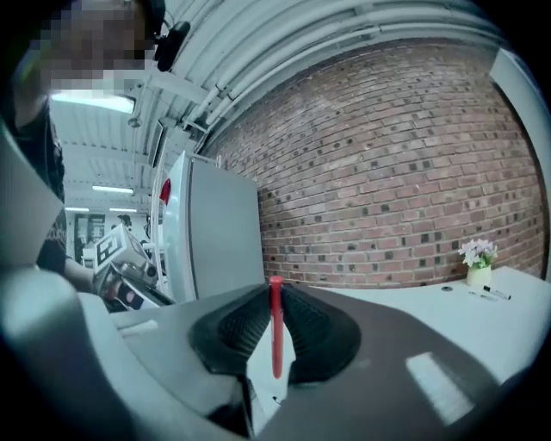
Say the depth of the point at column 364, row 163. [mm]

586 millimetres

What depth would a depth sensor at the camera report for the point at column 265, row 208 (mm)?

1002 millimetres

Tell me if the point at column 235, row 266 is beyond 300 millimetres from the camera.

Yes

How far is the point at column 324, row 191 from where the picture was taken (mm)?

727 millimetres

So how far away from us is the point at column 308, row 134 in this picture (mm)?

790 millimetres

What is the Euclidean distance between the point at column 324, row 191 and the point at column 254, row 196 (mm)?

495 millimetres

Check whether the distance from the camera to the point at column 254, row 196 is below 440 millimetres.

No

